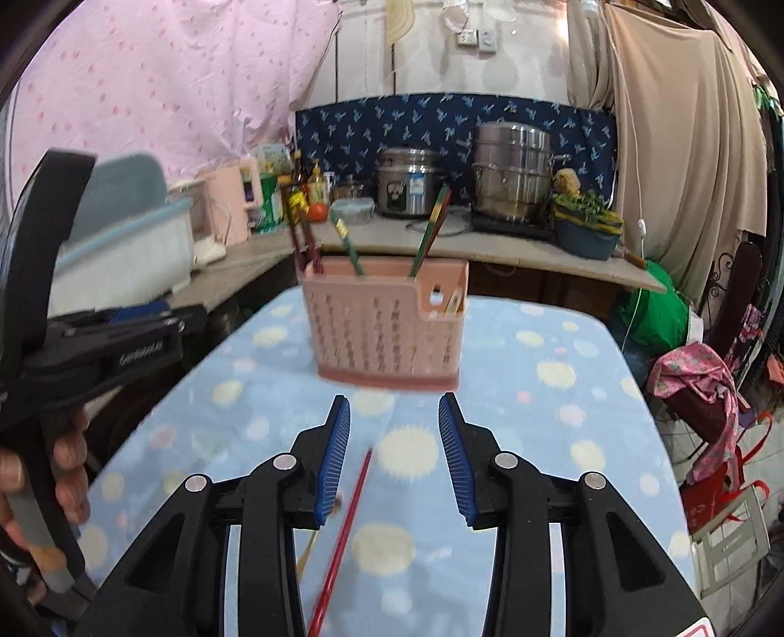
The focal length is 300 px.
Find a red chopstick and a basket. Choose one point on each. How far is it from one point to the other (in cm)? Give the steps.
Red chopstick: at (330, 578), depth ≈ 17.8 cm
Basket: at (382, 328), depth ≈ 33.6 cm
Offset in the image plane ≈ 20.3 cm
Depth offset = 33.6 − 17.8 = 15.8 cm
Total distance = √(offset in the image plane² + depth offset²) = √(20.3² + 15.8²) = 25.7 cm
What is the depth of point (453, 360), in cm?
35.0
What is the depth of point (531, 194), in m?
0.82
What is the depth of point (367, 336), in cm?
34.3
